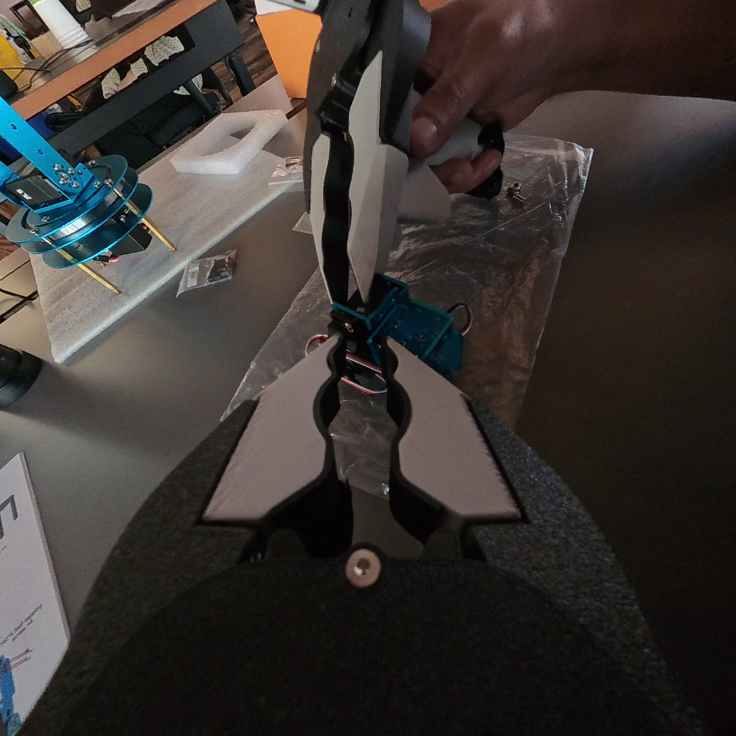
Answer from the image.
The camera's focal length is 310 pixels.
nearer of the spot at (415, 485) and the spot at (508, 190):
The spot at (415, 485)
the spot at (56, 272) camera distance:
15 in
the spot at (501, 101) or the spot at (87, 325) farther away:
The spot at (87, 325)
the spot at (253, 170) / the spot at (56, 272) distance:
11 in
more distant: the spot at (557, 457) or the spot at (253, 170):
The spot at (253, 170)
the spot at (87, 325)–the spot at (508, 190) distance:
16 in
